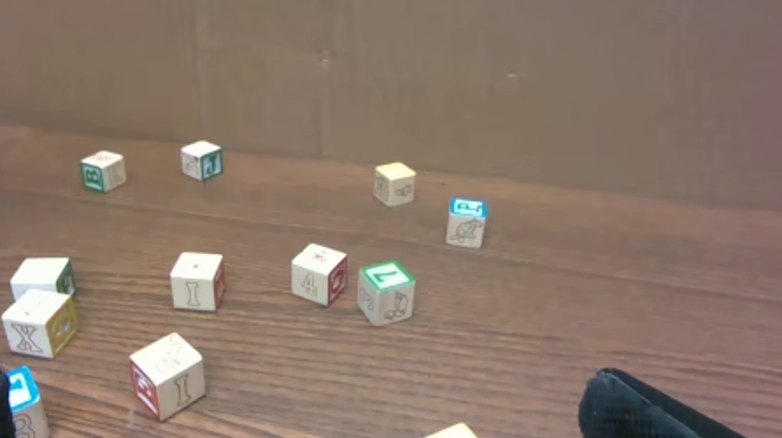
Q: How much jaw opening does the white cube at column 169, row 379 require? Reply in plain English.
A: I'd estimate 4.1 cm.
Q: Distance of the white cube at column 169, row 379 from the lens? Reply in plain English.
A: Depth: 30.7 cm.
